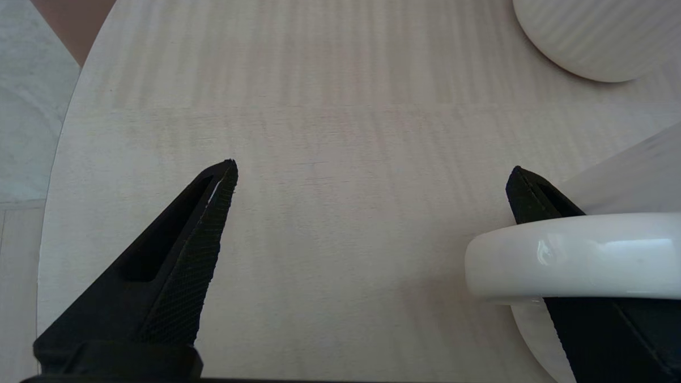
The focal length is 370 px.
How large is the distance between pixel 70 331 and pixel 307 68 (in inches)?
5.44

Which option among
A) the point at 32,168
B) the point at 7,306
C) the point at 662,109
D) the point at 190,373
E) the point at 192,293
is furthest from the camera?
the point at 32,168

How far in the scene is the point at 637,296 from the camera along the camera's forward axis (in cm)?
7.4

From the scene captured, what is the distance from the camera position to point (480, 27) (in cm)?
19.6

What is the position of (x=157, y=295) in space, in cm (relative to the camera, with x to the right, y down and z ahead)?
(-3.5, 2.0, 7.1)

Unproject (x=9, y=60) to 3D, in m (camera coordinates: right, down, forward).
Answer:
(-0.857, -0.339, 0.951)

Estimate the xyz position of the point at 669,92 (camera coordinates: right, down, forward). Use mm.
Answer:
(189, -57, 209)

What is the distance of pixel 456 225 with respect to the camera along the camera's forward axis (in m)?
0.155

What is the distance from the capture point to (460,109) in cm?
17.6

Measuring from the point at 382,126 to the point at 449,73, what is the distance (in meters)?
0.048

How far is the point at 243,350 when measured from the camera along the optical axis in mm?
126

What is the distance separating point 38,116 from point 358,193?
1.094 meters

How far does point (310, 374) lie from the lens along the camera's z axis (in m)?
0.127

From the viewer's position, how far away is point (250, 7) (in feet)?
0.590

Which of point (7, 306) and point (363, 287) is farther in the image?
point (7, 306)

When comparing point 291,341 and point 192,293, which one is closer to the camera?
point 192,293

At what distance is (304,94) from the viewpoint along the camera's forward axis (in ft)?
0.543

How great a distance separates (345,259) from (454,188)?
0.058m

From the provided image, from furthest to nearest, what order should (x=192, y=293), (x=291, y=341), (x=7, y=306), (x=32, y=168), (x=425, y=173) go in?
(x=32, y=168), (x=7, y=306), (x=425, y=173), (x=291, y=341), (x=192, y=293)

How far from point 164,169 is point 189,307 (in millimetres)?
77

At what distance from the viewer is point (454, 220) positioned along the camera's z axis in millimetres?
156

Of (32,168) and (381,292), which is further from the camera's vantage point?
(32,168)

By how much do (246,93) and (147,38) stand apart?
51 mm
